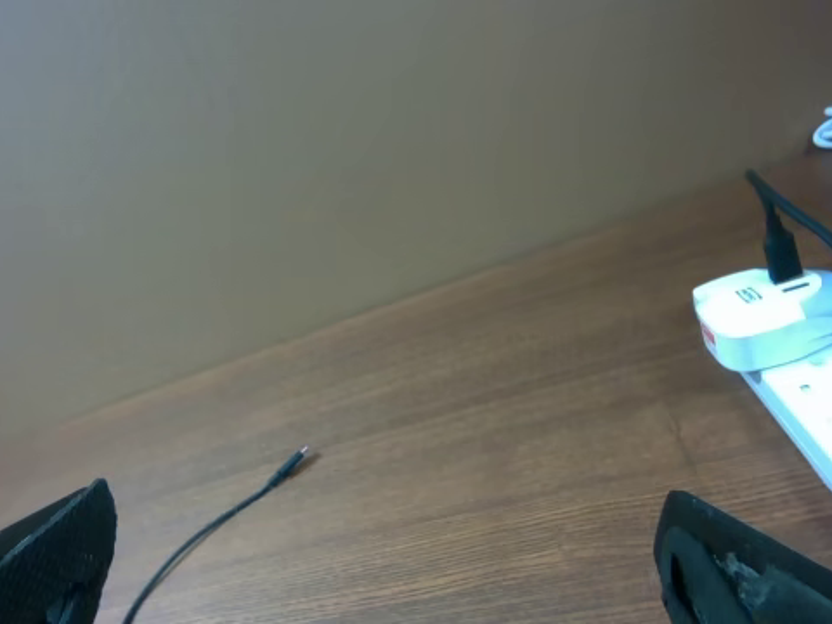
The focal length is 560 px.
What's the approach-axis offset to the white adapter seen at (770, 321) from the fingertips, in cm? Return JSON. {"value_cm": 18.7}
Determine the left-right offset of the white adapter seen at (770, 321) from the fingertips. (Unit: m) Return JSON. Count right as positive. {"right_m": 0.195}
